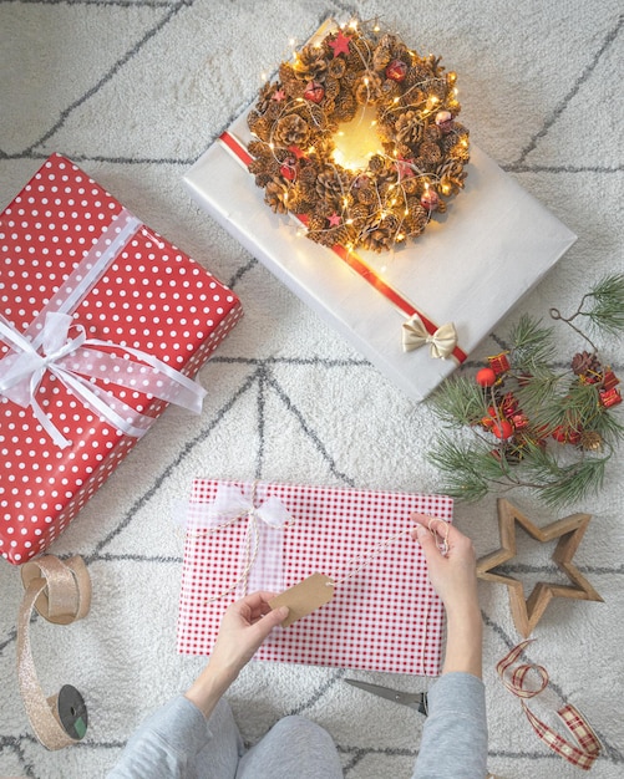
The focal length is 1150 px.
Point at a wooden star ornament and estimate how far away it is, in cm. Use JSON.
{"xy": [559, 556], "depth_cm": 159.5}
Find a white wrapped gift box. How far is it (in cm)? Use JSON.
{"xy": [420, 271], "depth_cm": 152.7}
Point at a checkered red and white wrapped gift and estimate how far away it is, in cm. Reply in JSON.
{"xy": [330, 548], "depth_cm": 154.3}
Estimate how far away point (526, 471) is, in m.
1.605
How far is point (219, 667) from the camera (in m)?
1.449
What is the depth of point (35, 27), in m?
1.681
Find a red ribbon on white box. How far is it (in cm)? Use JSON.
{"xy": [389, 293], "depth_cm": 152.7}
